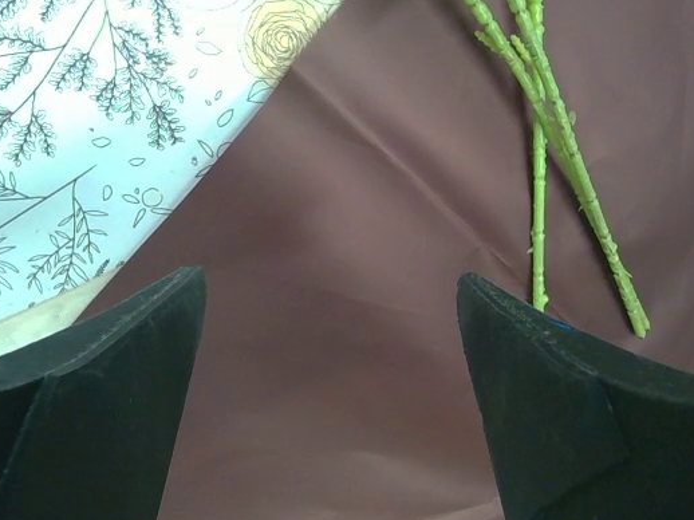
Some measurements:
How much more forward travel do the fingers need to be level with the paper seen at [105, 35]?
About 98mm.

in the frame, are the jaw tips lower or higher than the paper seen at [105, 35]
Lower.

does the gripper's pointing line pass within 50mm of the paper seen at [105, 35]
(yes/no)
No.

